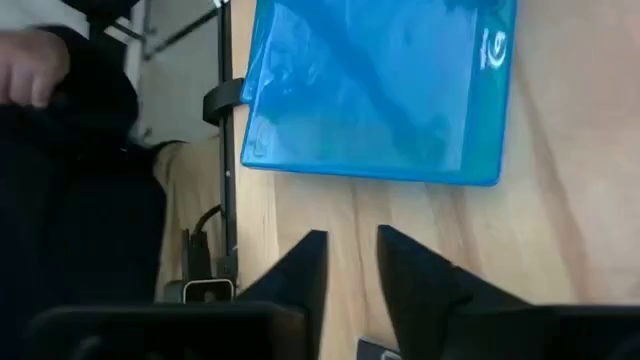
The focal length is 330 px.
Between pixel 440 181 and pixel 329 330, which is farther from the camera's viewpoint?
pixel 329 330

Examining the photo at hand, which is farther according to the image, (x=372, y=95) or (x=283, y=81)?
(x=283, y=81)

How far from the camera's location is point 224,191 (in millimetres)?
300

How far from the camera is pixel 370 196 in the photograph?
224 millimetres

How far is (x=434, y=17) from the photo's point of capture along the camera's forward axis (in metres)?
0.184

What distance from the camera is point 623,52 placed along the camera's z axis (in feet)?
0.550

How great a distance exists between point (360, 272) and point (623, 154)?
0.155 m

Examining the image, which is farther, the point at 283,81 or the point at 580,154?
the point at 283,81

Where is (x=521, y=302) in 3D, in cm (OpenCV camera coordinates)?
(3.8, 2.3, 6.1)

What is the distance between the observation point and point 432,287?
2.60 inches

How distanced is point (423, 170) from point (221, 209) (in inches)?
7.69

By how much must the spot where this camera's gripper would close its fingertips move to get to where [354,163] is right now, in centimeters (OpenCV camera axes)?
(0.9, -3.0, 8.2)

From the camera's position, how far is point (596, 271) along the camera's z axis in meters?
0.156

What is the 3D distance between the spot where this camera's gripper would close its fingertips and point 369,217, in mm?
115

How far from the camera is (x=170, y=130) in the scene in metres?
1.820

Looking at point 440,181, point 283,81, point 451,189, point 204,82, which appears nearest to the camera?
point 440,181

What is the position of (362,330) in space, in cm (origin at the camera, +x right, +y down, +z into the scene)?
(2.7, 9.6, 20.9)

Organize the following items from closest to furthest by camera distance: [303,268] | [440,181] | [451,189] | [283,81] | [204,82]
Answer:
[303,268], [440,181], [451,189], [283,81], [204,82]

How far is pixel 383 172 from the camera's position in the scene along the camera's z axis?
182 mm

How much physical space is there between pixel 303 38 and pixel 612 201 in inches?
8.14

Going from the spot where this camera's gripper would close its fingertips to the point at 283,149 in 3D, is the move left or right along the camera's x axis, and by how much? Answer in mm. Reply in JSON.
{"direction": "left", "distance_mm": 36}

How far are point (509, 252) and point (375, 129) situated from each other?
0.100m

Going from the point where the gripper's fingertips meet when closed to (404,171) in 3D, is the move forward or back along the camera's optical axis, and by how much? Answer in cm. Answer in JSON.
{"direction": "forward", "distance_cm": 6.6}

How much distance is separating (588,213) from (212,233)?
0.270 metres

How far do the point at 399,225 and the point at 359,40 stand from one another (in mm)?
122

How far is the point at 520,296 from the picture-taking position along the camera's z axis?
0.170m

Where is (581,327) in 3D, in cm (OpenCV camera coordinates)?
(2.9, 1.6, 3.6)
